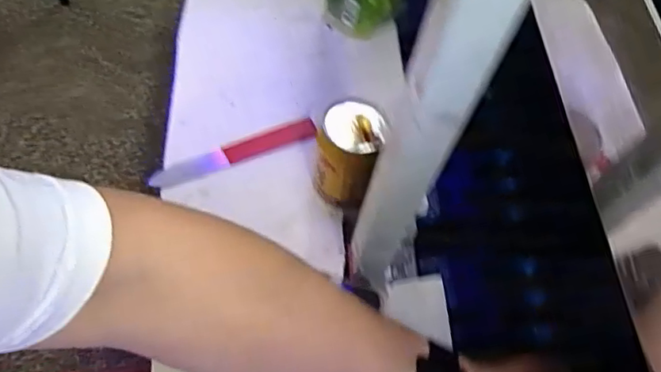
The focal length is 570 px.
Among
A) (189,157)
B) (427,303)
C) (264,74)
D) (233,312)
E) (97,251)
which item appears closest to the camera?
(97,251)

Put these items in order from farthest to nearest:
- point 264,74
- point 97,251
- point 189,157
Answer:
1. point 264,74
2. point 189,157
3. point 97,251

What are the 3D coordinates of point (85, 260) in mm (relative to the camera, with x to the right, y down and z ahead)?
(-125, 38, 293)

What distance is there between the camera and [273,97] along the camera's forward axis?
2.038ft

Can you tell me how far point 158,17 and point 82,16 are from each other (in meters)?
0.20

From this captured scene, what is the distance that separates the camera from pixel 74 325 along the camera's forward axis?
1.037 feet

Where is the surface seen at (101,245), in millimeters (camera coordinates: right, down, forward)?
(-119, 31, 298)

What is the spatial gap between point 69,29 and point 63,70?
0.12 m

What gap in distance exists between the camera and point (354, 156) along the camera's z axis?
47.4cm

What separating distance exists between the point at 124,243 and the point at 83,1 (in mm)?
1583

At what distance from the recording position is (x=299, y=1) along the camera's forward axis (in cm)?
67.5

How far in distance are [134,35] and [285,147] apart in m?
1.18

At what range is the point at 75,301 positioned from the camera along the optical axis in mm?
297

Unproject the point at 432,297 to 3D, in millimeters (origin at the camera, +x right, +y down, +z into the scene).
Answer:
(91, 99, 510)

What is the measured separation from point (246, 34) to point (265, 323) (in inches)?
15.96

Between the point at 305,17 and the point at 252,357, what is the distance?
439mm

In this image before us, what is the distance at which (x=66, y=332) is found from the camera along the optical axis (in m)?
0.32

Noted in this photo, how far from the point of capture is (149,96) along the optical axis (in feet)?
4.87

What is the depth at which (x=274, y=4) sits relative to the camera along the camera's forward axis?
677mm

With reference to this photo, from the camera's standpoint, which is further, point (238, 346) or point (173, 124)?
point (173, 124)

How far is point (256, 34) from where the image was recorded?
653 millimetres

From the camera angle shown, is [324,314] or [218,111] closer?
[324,314]

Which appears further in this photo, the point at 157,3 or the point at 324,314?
the point at 157,3
